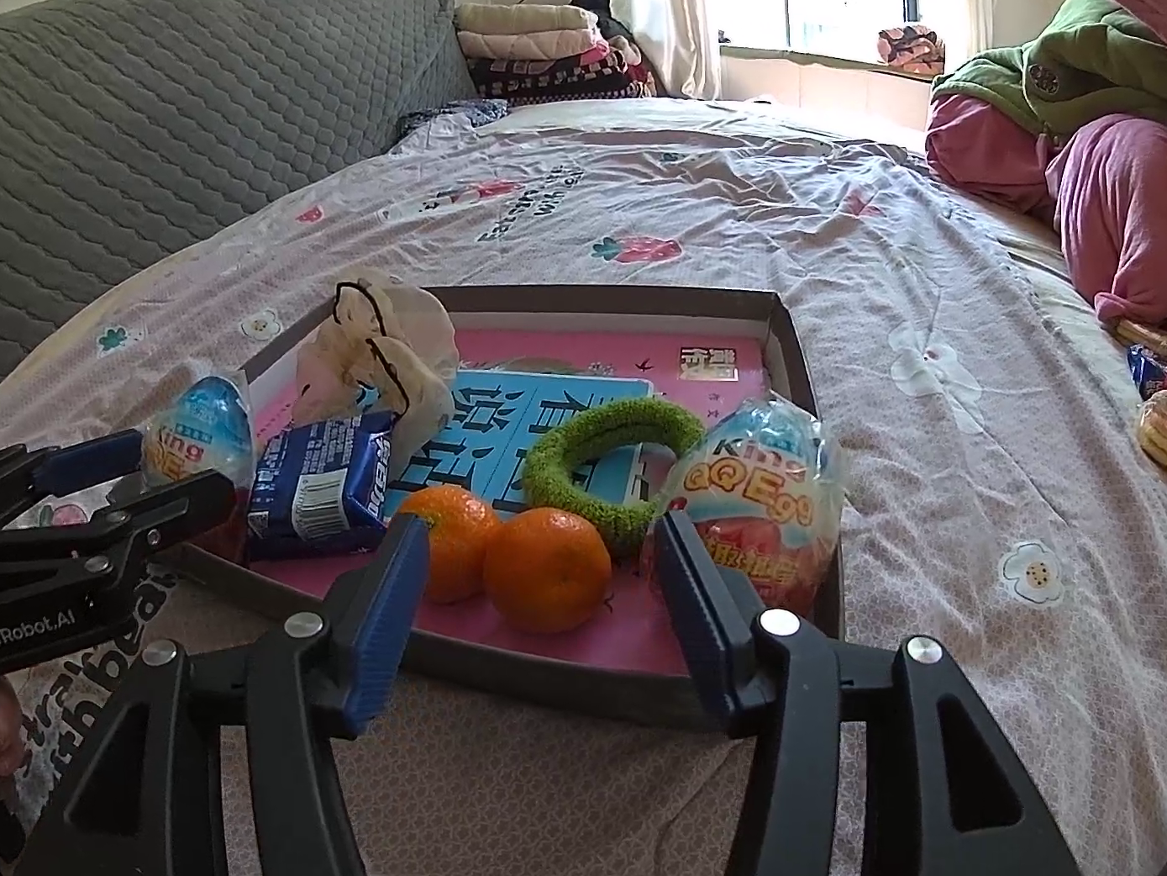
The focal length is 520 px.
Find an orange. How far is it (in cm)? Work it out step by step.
Position in the image: (548, 566)
Endpoints: (484, 570), (611, 570)
Size in the image = 611 - 484 = 127 px
Real size ≈ 3.7 cm
Depth = focal length · real size / size in the image = 520 · 3.7 / 127 = 15.1 cm
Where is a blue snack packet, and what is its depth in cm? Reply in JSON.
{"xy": [319, 486], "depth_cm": 17.9}
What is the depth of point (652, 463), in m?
0.210
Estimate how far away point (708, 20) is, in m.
1.954
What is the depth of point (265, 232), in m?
0.605
